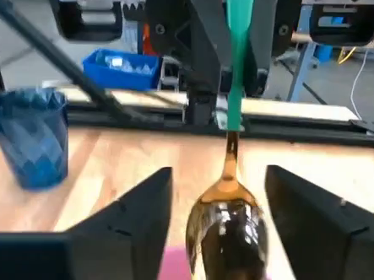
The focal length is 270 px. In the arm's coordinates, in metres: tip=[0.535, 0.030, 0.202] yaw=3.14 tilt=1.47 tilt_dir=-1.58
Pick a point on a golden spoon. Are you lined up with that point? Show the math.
Golden spoon: at (225, 224)
Spot straight below the gripper: (218, 175)
Error right in the picture ≈ 0.000 m
Error up in the picture ≈ -0.024 m
Picture right, in the arm's axes = (cos(yaw), sin(yaw)) = (cos(3.14), sin(3.14)) = (-1.000, 0.002)
Picture up, in the arm's axes = (-sin(yaw), cos(yaw)) = (-0.002, -1.000)
Move = error right × picture right + error up × picture up = 0.000 × (-1.000, 0.002) + (-0.024) × (-0.002, -1.000) = (0.000, 0.024) m
Target = tip + move = (0.535, 0.030) + (0.000, 0.024) = (0.535, 0.054) m
Distance to move = √(0.000² + 0.024²) = 0.024 m
Lined up (within 0.02 m)? 0.024 ≥ 0.02, so no
